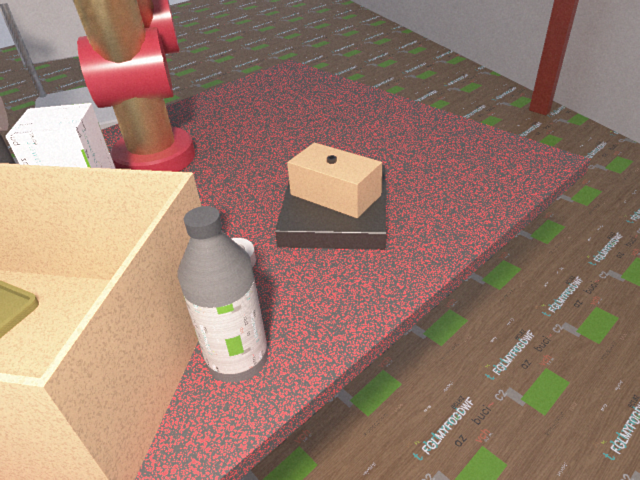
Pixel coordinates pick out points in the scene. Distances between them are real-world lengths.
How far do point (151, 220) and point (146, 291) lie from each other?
145 millimetres

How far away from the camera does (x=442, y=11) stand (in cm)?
350.4

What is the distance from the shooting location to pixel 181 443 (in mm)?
461

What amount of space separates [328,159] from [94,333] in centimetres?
39.9

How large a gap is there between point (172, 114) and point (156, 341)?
27.29 inches

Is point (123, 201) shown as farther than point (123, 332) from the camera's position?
Yes

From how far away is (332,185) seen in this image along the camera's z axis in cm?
66.0

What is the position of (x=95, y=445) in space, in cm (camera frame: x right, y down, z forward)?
(-17.1, 15.7, 37.5)

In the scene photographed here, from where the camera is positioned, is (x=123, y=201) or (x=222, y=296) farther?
(x=123, y=201)

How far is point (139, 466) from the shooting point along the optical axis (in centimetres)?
44.3

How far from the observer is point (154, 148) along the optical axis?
2.707 ft

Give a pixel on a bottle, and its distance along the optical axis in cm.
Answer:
(222, 299), 43.4 cm

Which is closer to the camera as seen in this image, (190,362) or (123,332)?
(123,332)

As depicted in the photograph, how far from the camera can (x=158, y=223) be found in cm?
44.7

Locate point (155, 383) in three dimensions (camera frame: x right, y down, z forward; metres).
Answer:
(-0.155, 0.135, 0.462)

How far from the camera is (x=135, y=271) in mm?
414

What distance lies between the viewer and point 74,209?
567mm

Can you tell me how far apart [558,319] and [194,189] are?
55.83 inches
